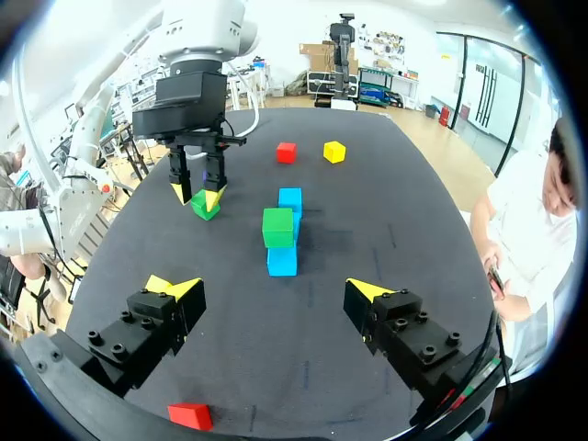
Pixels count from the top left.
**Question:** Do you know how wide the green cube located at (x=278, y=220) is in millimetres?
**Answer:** 30 mm

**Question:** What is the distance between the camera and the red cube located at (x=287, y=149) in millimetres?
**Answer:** 344 mm

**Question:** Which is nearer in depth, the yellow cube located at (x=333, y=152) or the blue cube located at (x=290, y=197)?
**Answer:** the blue cube

